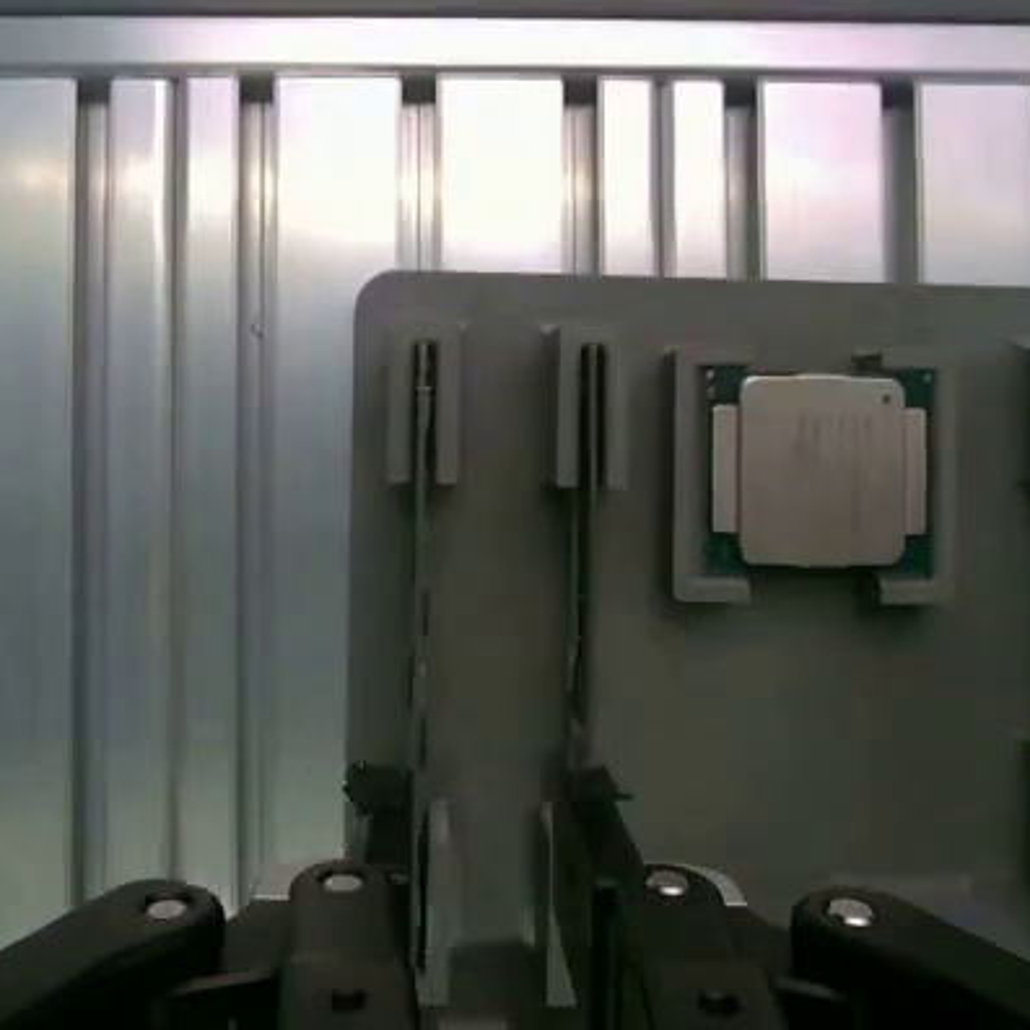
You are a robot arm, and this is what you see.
### Should a person facing the camera turn right to look at the grey holder at (774, 743)?
(A) yes
(B) no
(B)

### In photo terms, if a rope tied to the square silver processor chip at (815, 465) is pulled rightwards, does the square silver processor chip at (815, 465) move toward the centre or away from the centre?
(A) toward the centre
(B) away from the centre
(B)

### Suppose someone pokes the grey holder at (774, 743) so it slides left in the picture; does it go toward the centre or away from the centre of the frame?
(A) away from the centre
(B) toward the centre
(B)

